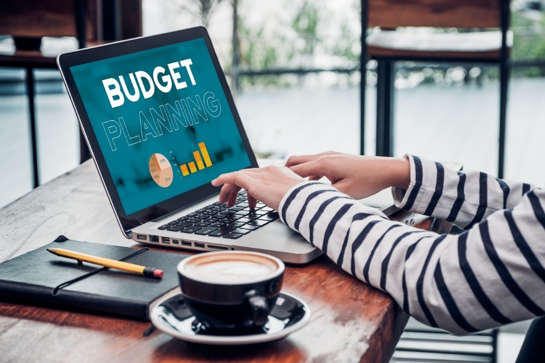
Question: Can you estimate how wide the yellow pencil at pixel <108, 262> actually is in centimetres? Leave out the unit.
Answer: 0.8

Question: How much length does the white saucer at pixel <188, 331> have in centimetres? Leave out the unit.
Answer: 14.6

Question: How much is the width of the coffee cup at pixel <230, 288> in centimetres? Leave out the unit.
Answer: 9.2

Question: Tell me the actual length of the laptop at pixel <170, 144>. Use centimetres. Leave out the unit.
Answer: 36.1

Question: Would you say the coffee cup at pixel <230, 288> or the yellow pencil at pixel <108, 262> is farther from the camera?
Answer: yellow pencil

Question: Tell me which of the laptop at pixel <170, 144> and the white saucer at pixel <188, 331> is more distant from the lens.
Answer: laptop

